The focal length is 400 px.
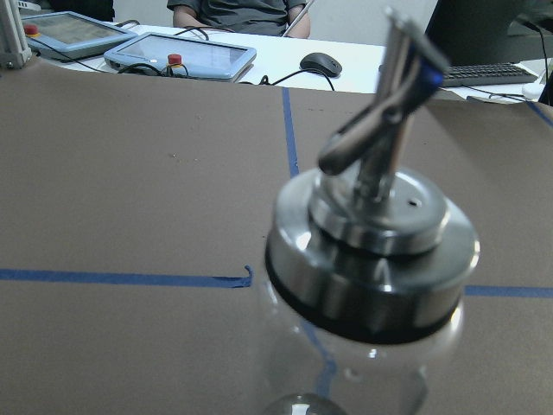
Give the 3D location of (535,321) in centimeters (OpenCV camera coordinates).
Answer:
(19.1, 8.5, 29.6)

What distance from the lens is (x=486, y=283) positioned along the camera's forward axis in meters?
0.323

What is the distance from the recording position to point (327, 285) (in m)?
0.087

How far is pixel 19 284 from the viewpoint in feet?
0.905

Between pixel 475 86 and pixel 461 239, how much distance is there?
1.086 m

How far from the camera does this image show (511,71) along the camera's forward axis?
1081 mm

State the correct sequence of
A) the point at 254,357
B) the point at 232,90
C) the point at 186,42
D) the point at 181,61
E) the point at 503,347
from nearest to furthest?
the point at 254,357
the point at 503,347
the point at 232,90
the point at 181,61
the point at 186,42

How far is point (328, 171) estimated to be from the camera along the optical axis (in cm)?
9.4

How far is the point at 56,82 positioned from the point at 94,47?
43.0cm

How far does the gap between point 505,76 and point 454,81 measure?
16.9 centimetres

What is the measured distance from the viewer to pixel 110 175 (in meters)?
0.389

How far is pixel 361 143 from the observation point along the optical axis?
3.42 inches

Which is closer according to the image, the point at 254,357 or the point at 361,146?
the point at 361,146

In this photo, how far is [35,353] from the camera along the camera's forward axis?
23.7 cm

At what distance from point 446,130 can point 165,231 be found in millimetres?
410

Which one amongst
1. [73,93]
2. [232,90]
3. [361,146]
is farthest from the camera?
[232,90]

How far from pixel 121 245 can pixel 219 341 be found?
0.117 metres

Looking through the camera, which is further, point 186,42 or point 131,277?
point 186,42

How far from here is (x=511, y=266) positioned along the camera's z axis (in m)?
0.341

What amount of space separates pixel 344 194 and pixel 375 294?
0.96 inches

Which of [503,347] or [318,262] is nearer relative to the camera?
[318,262]

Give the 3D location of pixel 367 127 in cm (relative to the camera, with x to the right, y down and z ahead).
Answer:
(1.9, -1.7, 8.5)

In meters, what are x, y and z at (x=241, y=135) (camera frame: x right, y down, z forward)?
(-0.043, -0.085, 0.480)
